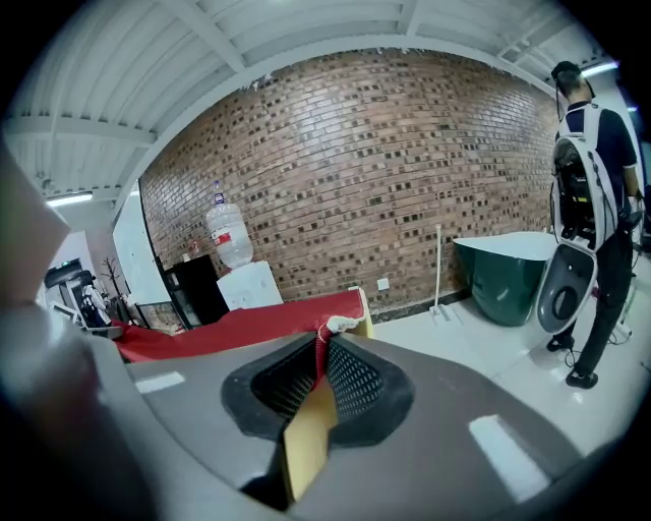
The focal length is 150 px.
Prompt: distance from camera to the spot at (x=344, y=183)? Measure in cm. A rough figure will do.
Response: 106 centimetres.

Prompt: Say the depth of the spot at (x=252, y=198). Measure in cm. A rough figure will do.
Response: 115 centimetres.

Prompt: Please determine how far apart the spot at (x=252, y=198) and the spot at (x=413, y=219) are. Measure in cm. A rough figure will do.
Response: 129 centimetres.

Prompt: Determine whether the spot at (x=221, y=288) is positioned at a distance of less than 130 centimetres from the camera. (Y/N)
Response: Y.

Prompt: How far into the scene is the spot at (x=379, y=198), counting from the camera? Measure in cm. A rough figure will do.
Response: 106 centimetres.

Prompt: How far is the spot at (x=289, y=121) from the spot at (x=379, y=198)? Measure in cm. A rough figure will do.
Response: 93 centimetres.

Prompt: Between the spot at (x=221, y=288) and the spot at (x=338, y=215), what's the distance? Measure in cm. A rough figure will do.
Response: 101 centimetres.

